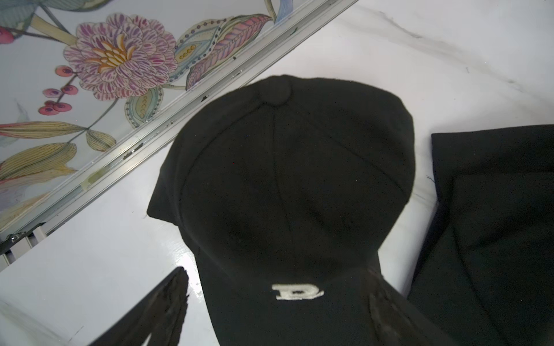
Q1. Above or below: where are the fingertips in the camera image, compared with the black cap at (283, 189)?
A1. below

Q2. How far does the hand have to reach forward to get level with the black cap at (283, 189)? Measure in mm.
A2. around 21 mm

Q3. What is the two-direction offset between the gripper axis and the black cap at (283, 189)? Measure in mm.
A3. right 5 mm and up 35 mm

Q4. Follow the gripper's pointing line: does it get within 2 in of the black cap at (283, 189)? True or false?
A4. true

